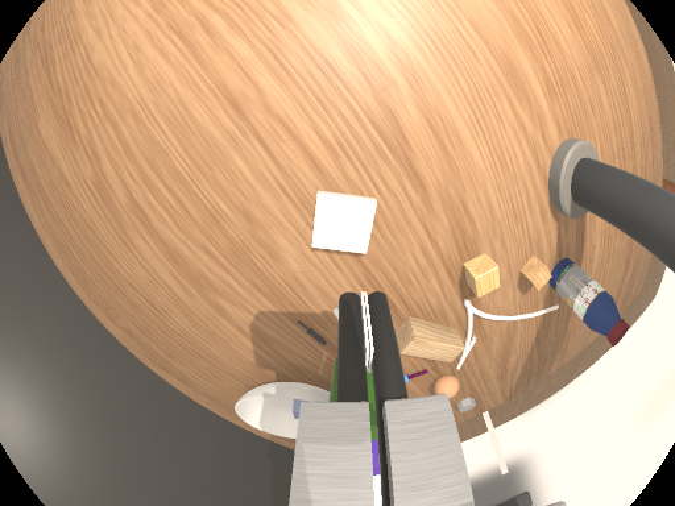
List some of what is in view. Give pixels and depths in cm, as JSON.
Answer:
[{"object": "ball", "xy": [447, 385], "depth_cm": 29.1}, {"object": "plug", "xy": [314, 334], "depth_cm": 25.9}, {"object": "block", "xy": [481, 274], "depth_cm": 19.6}, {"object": "bottle", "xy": [588, 301], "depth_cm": 16.1}, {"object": "tile", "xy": [343, 222], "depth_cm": 19.2}]

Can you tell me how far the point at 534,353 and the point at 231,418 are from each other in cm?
65.1

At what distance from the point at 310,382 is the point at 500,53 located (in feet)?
1.491

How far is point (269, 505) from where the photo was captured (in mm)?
378

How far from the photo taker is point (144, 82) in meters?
0.131

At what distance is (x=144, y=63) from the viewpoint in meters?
0.121

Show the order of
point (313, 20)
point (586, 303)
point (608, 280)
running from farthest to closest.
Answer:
point (608, 280), point (586, 303), point (313, 20)

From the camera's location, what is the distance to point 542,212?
0.629 ft

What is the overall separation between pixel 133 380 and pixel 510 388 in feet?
2.727

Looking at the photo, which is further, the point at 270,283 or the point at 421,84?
the point at 270,283

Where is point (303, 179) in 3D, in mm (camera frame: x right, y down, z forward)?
(-27, -58, 185)

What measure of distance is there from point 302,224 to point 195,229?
0.107m

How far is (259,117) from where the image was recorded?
160mm

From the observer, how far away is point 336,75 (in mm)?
145

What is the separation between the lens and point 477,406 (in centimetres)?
40.6

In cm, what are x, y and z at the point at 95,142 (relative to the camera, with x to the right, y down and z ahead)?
(-27.1, -12.3, 15.0)

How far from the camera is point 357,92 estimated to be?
0.497 ft

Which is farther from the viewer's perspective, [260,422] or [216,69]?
[260,422]
